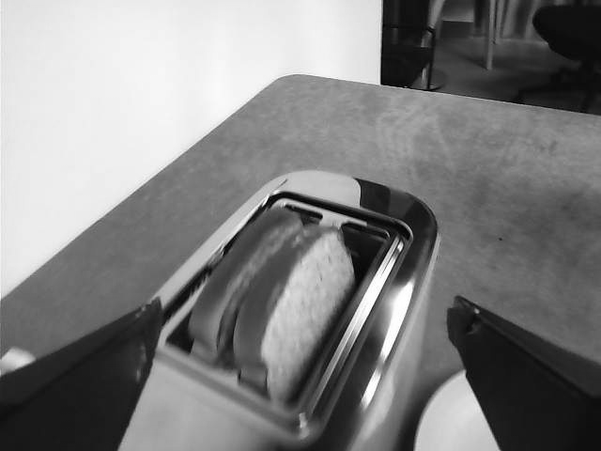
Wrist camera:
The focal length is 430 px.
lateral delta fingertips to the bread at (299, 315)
Estimate: 0.2 inches to the left.
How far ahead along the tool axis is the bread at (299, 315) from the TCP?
Roughly 3.8 inches ahead of the tips.
